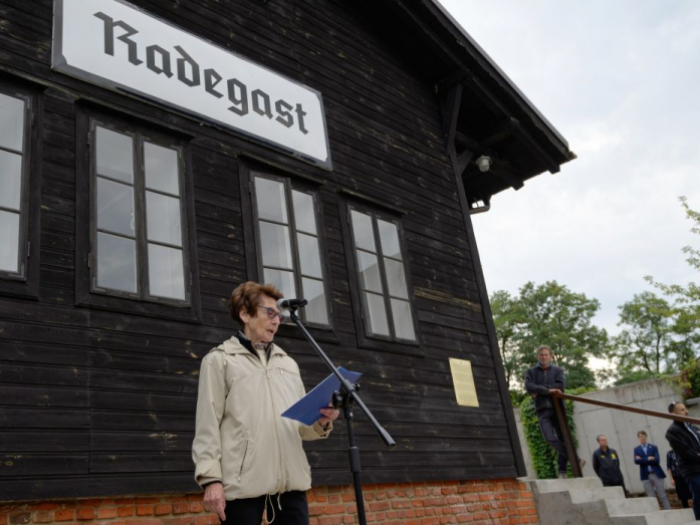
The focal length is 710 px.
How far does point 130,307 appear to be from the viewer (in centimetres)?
461

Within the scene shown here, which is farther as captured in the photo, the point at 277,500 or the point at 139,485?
the point at 139,485

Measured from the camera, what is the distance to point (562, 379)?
771cm

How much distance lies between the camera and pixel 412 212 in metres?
7.54

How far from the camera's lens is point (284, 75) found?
6.72 meters

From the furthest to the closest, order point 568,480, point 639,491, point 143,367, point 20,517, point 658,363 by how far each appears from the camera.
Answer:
point 658,363 > point 639,491 > point 568,480 > point 143,367 > point 20,517

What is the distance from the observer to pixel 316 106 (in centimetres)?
690

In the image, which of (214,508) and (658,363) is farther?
(658,363)

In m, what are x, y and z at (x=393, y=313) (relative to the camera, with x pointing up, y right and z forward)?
(-0.49, 0.41, 6.72)

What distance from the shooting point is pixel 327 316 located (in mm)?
6041

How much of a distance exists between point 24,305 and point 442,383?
3.98 meters

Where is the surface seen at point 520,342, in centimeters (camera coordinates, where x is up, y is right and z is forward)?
(-455, 966, 4024)

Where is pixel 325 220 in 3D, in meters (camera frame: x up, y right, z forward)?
(0.38, -0.22, 6.46)

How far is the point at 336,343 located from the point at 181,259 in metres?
1.58

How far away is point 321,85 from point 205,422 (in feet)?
15.9

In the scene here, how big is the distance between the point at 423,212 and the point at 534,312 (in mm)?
35564

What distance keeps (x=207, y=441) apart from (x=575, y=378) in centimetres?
3714

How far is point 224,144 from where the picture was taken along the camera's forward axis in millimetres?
5816

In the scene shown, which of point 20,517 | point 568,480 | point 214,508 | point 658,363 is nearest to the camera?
point 214,508

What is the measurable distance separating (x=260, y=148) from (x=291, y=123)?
20.7 inches

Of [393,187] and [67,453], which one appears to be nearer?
[67,453]

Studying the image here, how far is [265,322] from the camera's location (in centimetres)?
330

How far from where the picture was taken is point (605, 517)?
6.52 metres
